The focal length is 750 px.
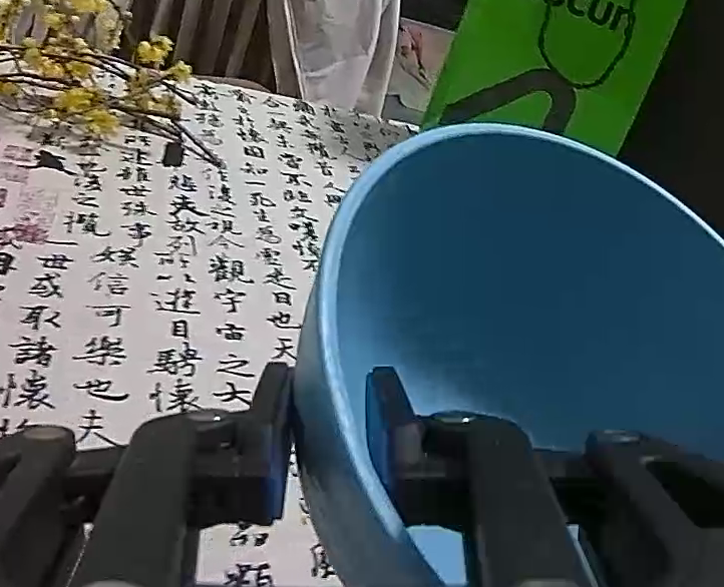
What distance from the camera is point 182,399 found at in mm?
378

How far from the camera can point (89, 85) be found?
1.905 ft

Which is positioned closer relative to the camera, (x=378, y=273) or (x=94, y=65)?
(x=378, y=273)

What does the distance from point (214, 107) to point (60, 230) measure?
0.26 metres

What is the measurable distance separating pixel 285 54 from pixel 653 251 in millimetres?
1158

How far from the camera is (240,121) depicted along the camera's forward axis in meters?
0.66

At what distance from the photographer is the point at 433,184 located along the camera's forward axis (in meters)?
0.18

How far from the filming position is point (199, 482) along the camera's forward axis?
0.314 ft

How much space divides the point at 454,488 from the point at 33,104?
0.57m

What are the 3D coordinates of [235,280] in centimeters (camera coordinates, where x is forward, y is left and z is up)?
(47.5, 8.1, 0.7)

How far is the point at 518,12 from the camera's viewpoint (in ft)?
1.99

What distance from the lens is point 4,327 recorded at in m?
0.37

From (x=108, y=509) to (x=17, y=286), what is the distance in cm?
36.3

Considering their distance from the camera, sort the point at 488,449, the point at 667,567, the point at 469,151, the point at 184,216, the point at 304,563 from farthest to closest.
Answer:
the point at 184,216 → the point at 304,563 → the point at 469,151 → the point at 488,449 → the point at 667,567

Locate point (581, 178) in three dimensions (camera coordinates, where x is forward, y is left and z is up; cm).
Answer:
(19.9, -6.0, 3.1)

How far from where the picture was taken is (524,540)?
74 mm

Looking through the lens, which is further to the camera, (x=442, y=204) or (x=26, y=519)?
(x=442, y=204)

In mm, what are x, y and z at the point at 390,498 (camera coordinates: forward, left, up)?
(105, -4, -30)

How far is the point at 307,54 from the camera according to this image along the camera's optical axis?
4.149ft

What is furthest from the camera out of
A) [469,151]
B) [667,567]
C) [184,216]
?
[184,216]

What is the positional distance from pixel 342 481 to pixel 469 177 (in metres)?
0.10

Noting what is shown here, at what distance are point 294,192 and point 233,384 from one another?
0.748 ft

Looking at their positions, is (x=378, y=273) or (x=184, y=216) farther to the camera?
(x=184, y=216)
